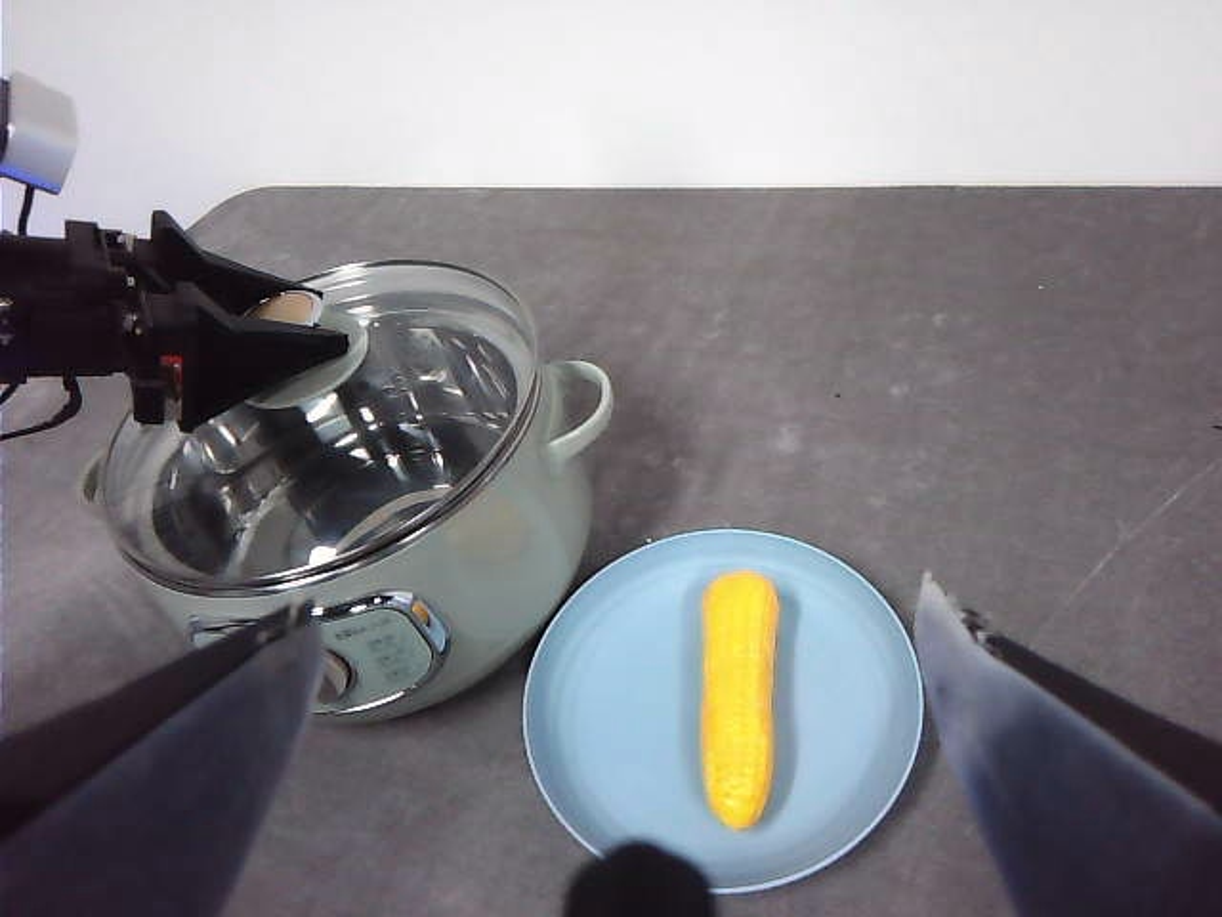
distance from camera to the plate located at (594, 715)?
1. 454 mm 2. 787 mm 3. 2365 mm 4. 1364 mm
1
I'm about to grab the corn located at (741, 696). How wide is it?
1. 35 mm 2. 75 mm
1
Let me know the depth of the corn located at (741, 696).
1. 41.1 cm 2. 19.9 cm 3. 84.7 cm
1
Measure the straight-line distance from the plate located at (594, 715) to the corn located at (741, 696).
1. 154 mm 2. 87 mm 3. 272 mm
2
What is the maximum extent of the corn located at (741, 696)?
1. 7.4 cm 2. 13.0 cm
2
